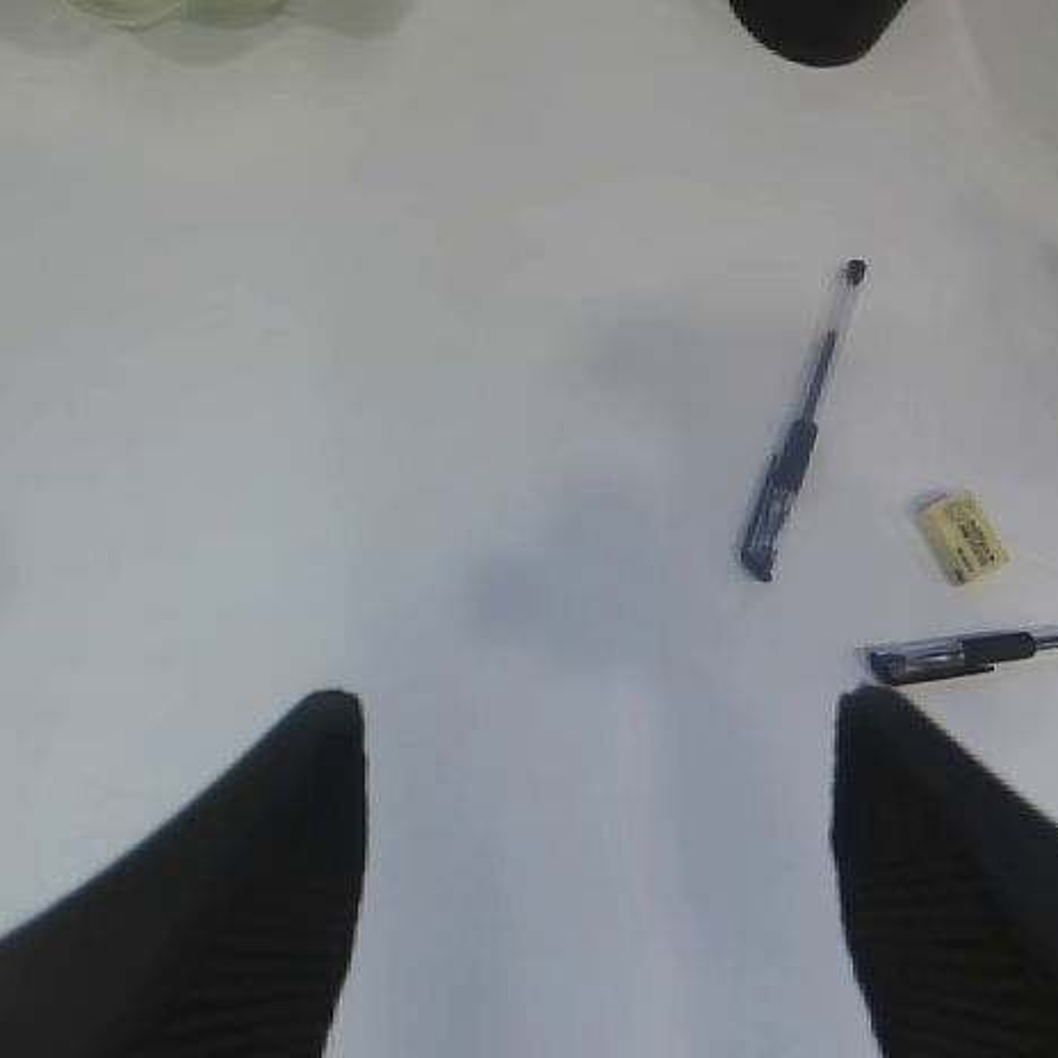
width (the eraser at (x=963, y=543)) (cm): 2.5
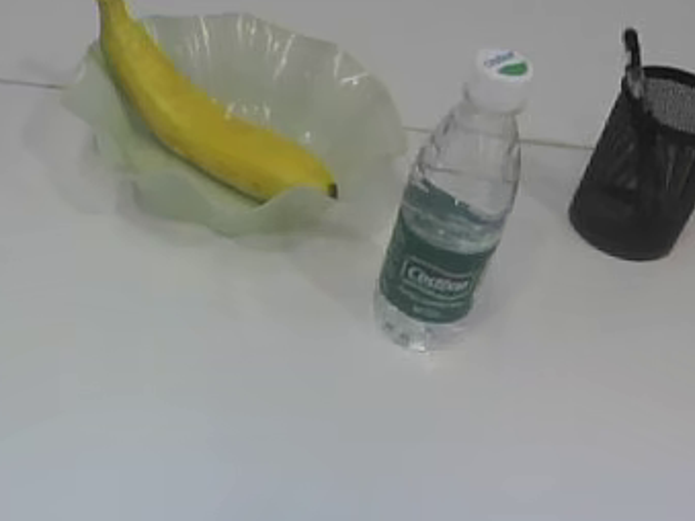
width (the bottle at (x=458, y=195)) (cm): 5.5
